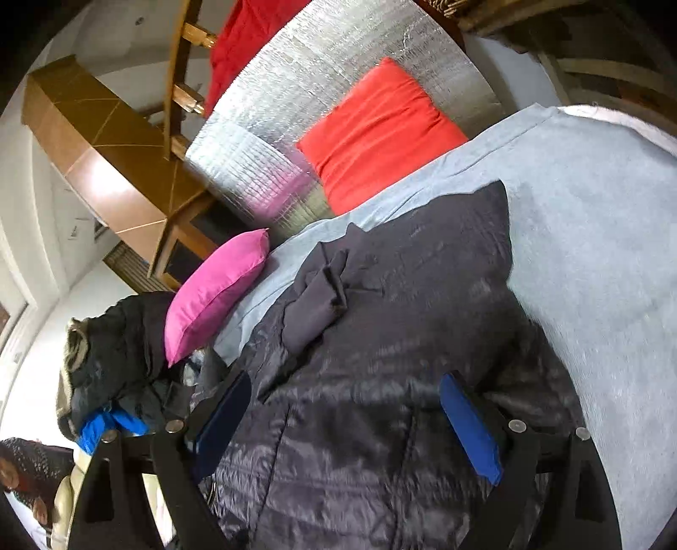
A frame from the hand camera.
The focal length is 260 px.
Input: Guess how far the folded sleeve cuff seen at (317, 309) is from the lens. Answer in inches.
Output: Approximately 10.9 in.
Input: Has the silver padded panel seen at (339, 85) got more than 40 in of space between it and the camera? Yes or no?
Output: no
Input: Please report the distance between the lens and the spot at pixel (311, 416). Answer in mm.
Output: Approximately 221 mm.
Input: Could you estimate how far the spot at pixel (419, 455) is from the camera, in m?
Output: Maybe 0.127 m.
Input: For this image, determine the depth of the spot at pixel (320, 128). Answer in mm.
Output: It's about 612 mm away.
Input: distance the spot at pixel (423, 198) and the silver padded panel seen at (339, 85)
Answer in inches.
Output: 19.4 in
